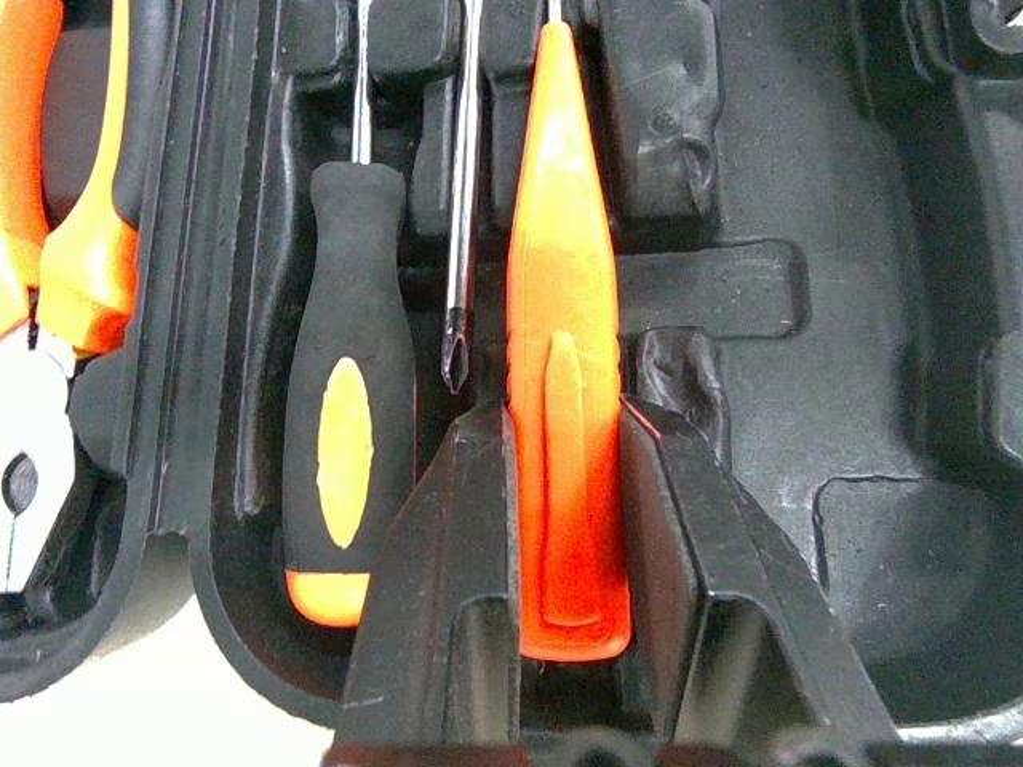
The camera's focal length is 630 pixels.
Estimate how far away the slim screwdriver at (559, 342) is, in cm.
9.0
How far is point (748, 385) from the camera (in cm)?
11.0
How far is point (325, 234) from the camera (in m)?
0.110
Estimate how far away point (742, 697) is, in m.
0.062
